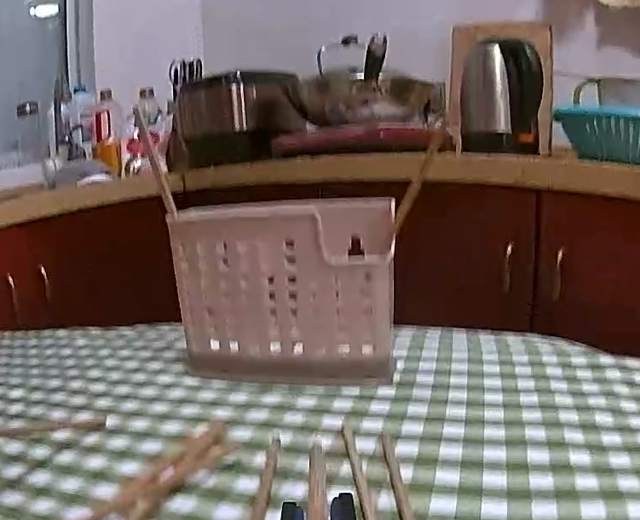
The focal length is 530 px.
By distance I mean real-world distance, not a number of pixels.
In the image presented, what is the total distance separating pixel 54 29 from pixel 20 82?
0.237 meters

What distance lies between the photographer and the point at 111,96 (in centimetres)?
134.3

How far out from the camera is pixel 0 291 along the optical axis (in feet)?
2.539

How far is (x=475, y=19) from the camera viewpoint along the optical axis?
3.938 ft

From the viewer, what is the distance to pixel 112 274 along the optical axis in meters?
0.967

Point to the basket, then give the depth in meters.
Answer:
(284, 292), 0.412 meters

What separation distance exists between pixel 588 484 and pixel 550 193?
0.470 metres

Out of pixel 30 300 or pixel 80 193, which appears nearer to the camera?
pixel 30 300

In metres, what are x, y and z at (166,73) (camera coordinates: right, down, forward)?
(-0.513, -0.668, 1.691)

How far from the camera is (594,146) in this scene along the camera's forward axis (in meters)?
0.871

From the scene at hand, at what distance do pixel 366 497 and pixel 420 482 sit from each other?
3.7 centimetres

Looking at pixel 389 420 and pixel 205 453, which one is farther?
pixel 389 420

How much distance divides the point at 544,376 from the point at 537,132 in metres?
0.576

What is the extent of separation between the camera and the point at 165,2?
1.657 metres

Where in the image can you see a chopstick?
[315,510]

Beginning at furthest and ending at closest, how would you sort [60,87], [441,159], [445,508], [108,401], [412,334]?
1. [60,87]
2. [441,159]
3. [412,334]
4. [108,401]
5. [445,508]

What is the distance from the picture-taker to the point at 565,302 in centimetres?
65.8

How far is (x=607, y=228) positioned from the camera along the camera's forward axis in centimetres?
60.7

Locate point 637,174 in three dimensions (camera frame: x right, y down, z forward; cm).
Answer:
(38.3, -12.8, 55.8)
